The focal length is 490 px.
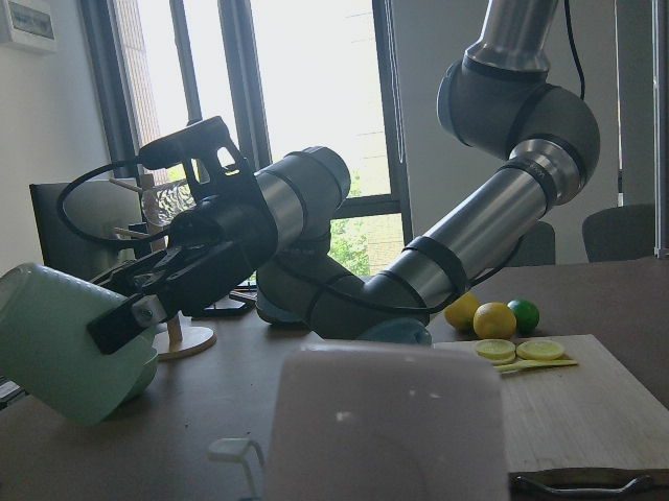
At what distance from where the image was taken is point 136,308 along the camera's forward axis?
0.35 m

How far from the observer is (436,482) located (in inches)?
6.68

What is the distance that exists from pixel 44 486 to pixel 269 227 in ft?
1.40

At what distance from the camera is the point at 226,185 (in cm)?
41.5

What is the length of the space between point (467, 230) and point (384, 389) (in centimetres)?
30.6

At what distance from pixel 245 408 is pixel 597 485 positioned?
448 millimetres

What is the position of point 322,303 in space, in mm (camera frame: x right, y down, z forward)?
(-12, 47, 459)

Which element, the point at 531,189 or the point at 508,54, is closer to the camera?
the point at 531,189

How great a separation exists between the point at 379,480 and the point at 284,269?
1.015ft

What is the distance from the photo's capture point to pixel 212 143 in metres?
0.40

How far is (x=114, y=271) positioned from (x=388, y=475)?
337mm

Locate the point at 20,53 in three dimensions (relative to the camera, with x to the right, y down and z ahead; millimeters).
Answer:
(-1279, -814, 1965)

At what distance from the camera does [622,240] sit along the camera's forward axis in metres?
1.70

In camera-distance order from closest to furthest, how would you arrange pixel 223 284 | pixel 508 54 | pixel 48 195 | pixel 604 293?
pixel 223 284 → pixel 508 54 → pixel 48 195 → pixel 604 293

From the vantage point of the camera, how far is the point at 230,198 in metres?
0.42

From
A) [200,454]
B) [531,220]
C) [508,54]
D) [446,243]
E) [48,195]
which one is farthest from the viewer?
[48,195]

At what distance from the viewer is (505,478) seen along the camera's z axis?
6.59 inches

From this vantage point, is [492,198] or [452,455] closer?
[452,455]

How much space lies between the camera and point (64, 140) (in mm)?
2170

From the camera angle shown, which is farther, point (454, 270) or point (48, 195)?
point (48, 195)

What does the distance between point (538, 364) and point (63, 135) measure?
7.310 ft

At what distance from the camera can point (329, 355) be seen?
0.641 ft

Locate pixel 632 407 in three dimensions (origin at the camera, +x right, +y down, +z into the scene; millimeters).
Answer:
(331, 172, 538)
